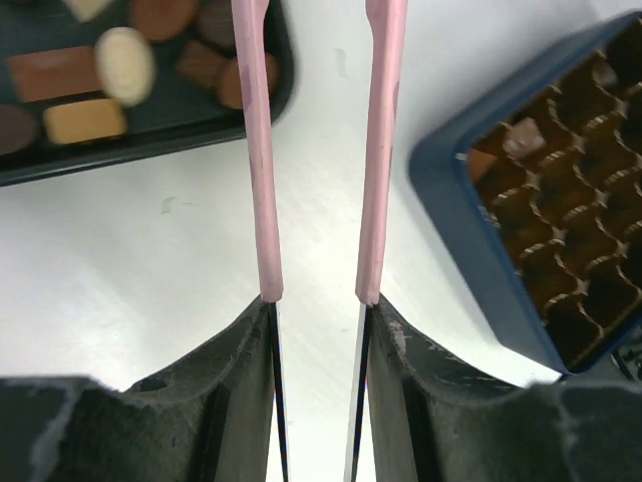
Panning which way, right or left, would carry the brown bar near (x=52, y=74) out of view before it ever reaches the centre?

right

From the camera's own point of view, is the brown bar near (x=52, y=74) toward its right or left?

left

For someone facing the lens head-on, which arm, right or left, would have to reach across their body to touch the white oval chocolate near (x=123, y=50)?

left

